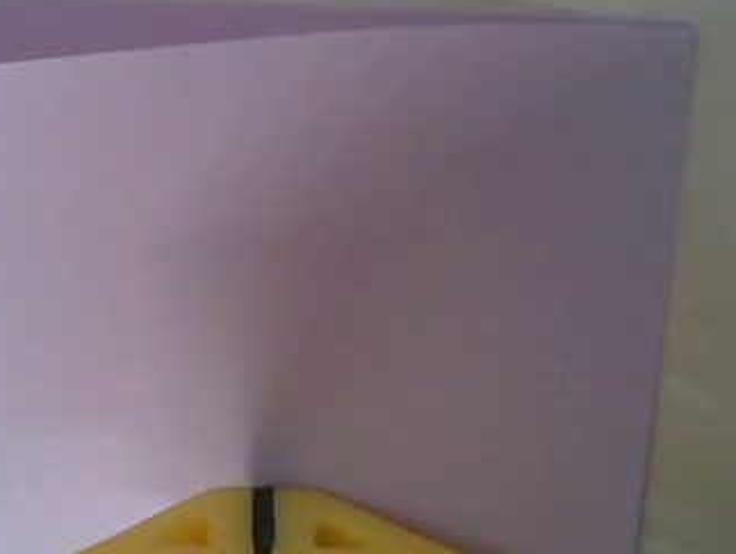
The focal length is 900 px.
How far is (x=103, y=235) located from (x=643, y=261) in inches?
2.02

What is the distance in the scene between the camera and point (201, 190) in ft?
0.26

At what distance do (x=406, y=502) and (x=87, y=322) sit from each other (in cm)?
3.9

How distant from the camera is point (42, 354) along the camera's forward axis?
0.333 ft

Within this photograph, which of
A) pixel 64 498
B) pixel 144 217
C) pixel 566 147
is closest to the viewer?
pixel 566 147

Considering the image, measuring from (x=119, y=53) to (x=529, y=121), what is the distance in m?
0.04

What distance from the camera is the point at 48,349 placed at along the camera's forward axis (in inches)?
3.96

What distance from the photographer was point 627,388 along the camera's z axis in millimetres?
69

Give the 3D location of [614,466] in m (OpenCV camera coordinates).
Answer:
(0.018, 0.014, 0.072)

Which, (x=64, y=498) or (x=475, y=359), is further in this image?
(x=64, y=498)

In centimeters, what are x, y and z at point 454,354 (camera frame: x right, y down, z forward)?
(0.7, 0.6, 7.5)

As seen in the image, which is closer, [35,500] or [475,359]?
[475,359]

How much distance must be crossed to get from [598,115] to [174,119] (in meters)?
0.04

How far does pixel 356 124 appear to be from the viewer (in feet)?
0.23

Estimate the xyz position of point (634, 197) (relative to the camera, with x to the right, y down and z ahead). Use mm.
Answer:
(18, -6, 64)

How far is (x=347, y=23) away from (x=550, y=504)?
4.2 cm

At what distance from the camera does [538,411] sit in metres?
0.07

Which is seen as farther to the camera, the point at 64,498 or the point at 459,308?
the point at 64,498

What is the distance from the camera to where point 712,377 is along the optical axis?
6.6 centimetres

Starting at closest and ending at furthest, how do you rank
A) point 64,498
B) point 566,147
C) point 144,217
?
point 566,147 → point 144,217 → point 64,498

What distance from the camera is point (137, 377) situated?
0.312 ft

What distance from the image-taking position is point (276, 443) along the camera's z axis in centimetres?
8.9
